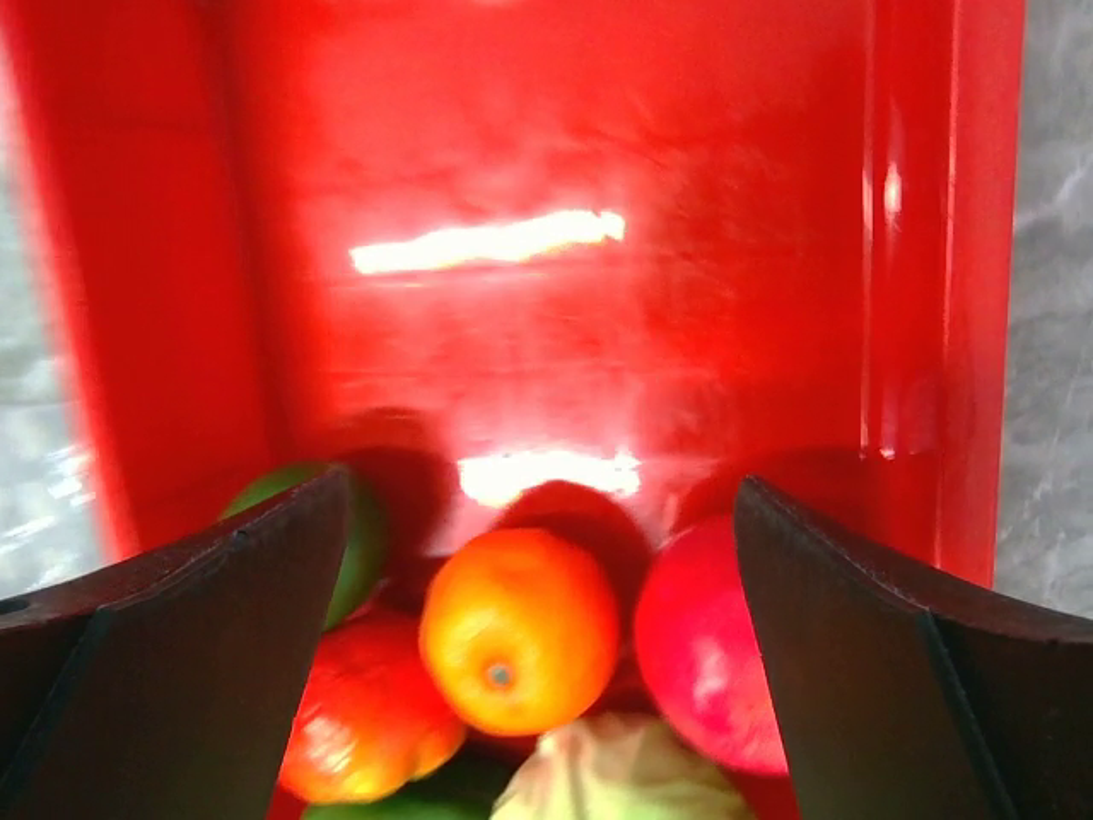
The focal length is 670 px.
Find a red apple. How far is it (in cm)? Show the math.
Position in the image: (701, 661)
Edges: (672, 538), (724, 766)
Span in the image = √((724 − 672)² + (766 − 538)²) = 234 px
Physical span ≈ 6.9 cm
Distance = focal length × physical span ÷ span in the image = 670 × 6.9 ÷ 234 = 19.8 cm
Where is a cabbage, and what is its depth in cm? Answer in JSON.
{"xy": [605, 767], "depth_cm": 23.2}
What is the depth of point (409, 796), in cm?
26.3
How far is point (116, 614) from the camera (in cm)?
7.4
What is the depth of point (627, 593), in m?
0.273
